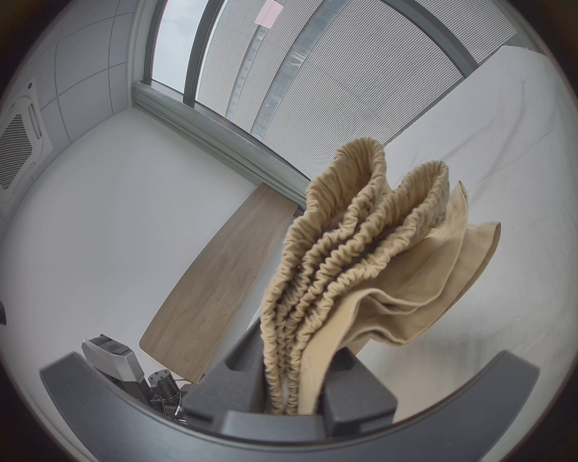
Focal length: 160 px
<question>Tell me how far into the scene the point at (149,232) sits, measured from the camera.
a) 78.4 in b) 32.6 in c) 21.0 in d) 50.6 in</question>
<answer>b</answer>
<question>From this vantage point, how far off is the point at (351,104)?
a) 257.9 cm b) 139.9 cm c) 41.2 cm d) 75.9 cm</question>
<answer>d</answer>
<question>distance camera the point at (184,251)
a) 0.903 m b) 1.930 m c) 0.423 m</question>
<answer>a</answer>
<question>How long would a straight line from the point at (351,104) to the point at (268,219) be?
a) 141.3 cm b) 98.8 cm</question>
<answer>b</answer>
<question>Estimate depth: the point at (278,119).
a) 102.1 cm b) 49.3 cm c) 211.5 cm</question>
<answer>a</answer>
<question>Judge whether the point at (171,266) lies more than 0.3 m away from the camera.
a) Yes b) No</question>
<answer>a</answer>
